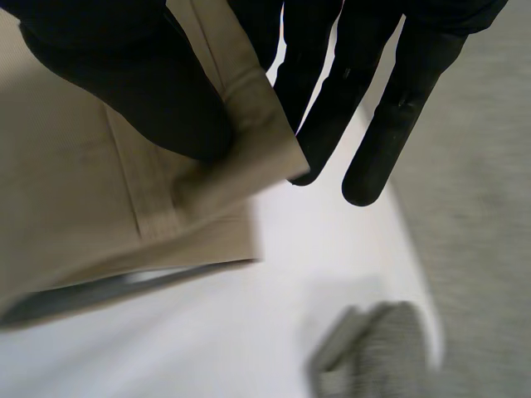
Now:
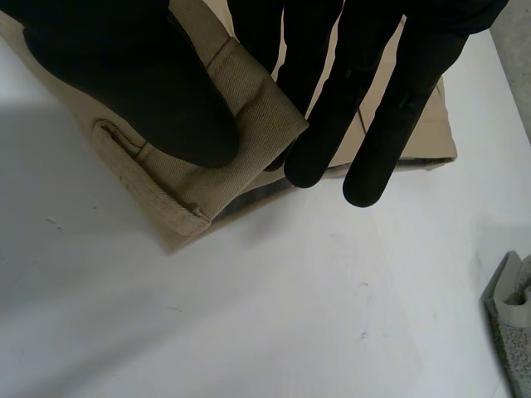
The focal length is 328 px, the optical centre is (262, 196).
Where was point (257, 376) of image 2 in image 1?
out of view
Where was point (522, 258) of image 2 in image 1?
[366, 308]
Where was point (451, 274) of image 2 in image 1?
[269, 344]
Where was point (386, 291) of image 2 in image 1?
[169, 383]
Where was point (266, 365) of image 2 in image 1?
out of view
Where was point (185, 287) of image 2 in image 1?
out of view
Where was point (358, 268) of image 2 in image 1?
[128, 365]
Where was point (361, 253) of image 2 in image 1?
[136, 346]
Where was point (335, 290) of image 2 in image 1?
out of view
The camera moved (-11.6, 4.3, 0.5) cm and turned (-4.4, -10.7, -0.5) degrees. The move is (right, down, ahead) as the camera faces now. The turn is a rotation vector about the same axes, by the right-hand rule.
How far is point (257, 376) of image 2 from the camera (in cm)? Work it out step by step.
Same point in image 1: out of view, so can't triangulate
Depth: about 16.8 cm
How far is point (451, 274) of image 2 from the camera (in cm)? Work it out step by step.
Same point in image 1: (269, 344)
Lens distortion: small
Without the rotation = (269, 344) rotated by (4.4, 10.7, 0.5) degrees = (329, 318)
Parallax in x = 329 - 451 = -122 px
Pixels from centre = 329 - 262 = 67 px
Depth = (focal length * move right - pixels from centre * move ahead) / parallax = (328 * (-11.6) - 67 * 0.5) / (-122) = (-3804.8 - 33.5) / (-122) = -3838.3 / (-122) = 31.5 cm
